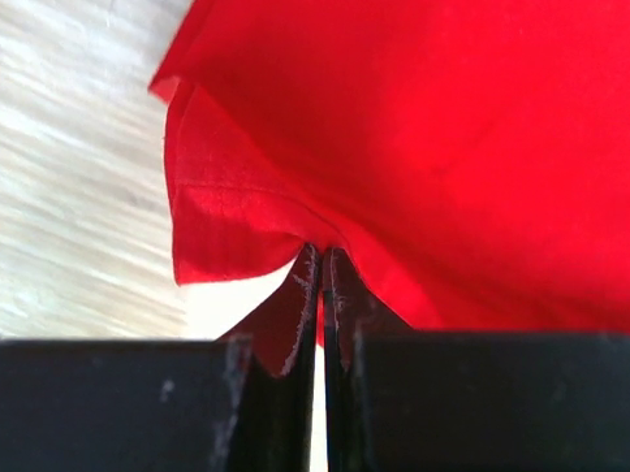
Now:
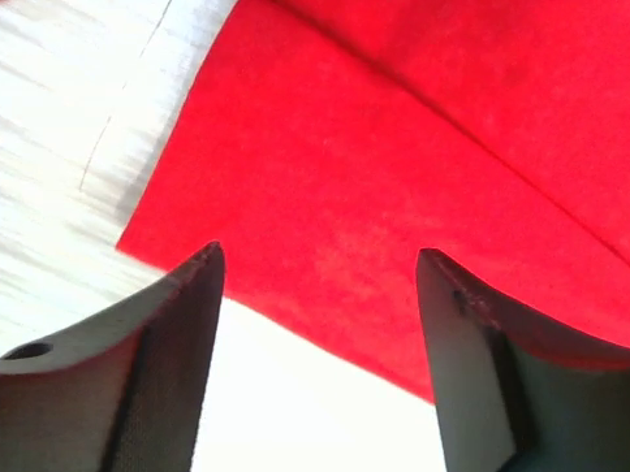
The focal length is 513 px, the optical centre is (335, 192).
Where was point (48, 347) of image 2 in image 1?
on the gripper
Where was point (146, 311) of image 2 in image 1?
on the gripper
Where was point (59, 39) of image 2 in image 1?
out of view
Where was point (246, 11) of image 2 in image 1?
out of view
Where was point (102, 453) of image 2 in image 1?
on the gripper
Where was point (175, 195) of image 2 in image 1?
[221, 8]
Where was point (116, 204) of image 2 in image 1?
[151, 28]
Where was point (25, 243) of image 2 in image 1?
[36, 90]
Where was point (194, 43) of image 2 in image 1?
out of view
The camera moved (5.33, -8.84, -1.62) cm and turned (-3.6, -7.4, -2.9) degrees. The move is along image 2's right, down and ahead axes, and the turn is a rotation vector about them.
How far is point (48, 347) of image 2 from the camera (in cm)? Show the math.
Match in image 1: it moves with the camera, so can't triangulate
Estimated depth ~ 7.4 cm
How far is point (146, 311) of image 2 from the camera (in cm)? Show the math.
Match in image 1: it moves with the camera, so can't triangulate
Estimated depth ~ 9.2 cm
